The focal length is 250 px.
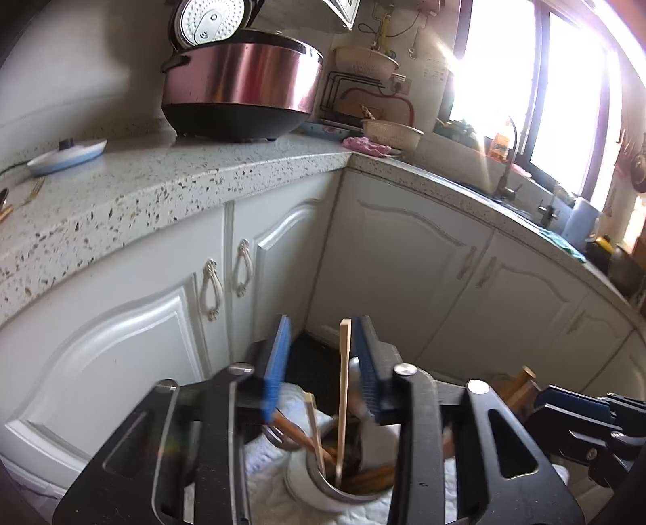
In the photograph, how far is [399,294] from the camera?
0.754 meters

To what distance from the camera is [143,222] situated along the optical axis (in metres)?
0.166

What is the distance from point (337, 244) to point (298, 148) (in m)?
0.366

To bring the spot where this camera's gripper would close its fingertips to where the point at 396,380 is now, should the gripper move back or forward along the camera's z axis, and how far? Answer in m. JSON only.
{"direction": "back", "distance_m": 0.058}

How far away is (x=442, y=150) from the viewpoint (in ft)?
3.153

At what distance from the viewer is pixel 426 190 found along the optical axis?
56.6 cm

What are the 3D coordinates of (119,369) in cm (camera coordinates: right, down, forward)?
(-22.6, 11.9, 19.5)

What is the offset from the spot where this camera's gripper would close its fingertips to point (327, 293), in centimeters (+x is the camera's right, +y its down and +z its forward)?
(2.8, 6.8, 74.1)

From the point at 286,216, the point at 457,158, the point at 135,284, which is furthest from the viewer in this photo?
the point at 457,158

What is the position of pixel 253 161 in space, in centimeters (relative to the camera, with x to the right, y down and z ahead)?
(-8.2, -12.8, 28.3)

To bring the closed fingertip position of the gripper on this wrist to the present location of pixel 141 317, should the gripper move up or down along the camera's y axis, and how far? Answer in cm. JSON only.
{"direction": "down", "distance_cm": 2.4}

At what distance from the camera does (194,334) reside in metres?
0.328

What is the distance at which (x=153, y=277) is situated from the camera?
22.0cm

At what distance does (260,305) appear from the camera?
1.707 feet

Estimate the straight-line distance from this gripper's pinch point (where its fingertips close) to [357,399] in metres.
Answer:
0.091

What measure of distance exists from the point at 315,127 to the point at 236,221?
25.24 inches

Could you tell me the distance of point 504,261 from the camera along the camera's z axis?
0.560 metres

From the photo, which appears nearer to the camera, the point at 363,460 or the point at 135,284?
the point at 363,460

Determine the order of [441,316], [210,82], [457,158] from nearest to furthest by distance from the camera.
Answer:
[210,82], [441,316], [457,158]

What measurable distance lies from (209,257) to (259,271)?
155 millimetres

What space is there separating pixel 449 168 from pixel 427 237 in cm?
58.1

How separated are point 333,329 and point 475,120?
1.203 metres

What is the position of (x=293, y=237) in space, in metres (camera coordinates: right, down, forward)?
(-0.056, -0.059, 0.541)

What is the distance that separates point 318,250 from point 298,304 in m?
0.190

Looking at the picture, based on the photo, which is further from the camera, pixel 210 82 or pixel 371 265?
pixel 371 265

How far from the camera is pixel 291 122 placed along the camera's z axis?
1.354 ft
